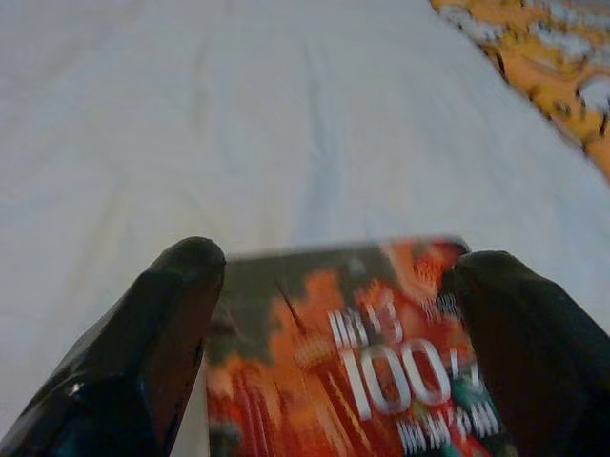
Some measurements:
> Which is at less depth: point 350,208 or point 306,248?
Point 306,248 sits closer.
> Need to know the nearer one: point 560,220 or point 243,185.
Looks like point 243,185.
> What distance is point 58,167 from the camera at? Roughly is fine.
23 centimetres.
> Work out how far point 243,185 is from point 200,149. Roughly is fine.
About 4 centimetres apart.
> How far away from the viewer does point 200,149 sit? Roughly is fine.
27 centimetres.
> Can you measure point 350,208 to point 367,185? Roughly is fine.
~3 centimetres
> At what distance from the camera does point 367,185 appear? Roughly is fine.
Around 28 centimetres.
